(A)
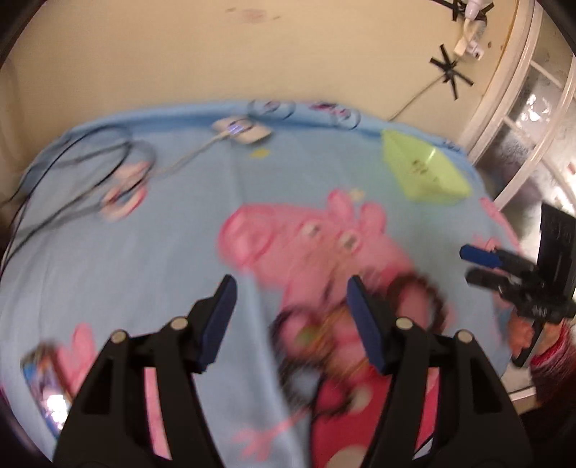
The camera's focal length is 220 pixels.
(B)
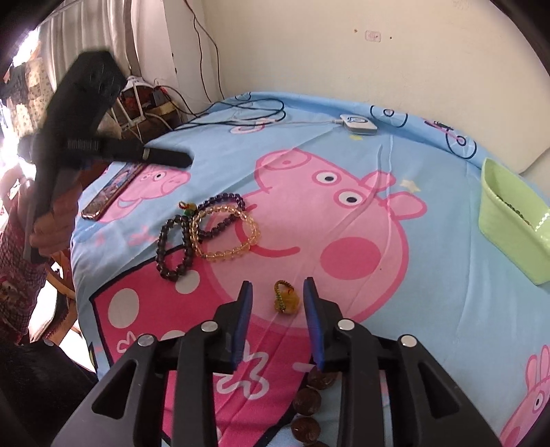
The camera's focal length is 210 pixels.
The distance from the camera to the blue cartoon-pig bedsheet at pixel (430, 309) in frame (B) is 11cm.
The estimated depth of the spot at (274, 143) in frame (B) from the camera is 31cm.
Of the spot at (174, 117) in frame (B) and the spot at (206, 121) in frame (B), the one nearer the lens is the spot at (206, 121) in frame (B).
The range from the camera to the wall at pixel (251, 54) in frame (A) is 29cm.
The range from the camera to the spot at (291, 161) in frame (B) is 27cm.
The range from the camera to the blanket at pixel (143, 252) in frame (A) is 19cm.
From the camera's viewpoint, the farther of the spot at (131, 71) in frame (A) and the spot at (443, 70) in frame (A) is the spot at (443, 70) in frame (A).
